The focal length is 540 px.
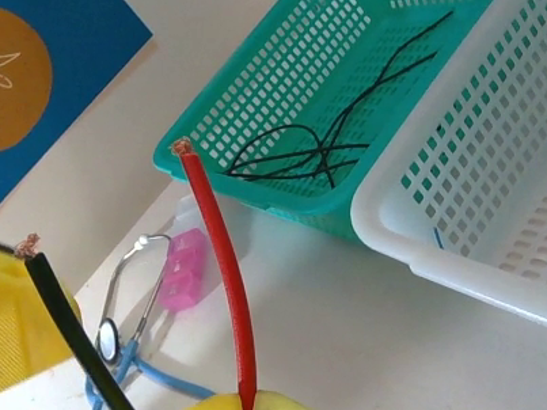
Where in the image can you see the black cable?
(76, 331)

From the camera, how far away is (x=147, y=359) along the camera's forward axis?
1.624 feet

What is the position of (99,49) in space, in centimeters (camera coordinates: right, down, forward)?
(-21.4, -19.1, 65.4)

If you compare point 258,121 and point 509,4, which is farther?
point 258,121

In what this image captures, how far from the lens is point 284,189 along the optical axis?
1.763 ft

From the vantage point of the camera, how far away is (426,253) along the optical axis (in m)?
0.27

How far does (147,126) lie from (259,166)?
21.9 cm

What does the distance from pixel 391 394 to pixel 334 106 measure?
326 mm

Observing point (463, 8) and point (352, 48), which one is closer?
point (463, 8)

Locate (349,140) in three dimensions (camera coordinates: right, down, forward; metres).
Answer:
(0.073, -0.062, 0.529)

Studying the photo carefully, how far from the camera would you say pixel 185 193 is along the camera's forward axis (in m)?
0.65

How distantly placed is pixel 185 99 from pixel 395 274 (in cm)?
44.4

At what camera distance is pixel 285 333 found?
0.42 m

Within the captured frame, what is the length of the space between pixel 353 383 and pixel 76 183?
46.0cm

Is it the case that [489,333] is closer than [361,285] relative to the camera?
Yes

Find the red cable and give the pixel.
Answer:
[225,277]

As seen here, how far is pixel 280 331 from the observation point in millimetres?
428

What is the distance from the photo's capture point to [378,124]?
52.1 cm

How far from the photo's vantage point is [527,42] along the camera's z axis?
37.3 centimetres
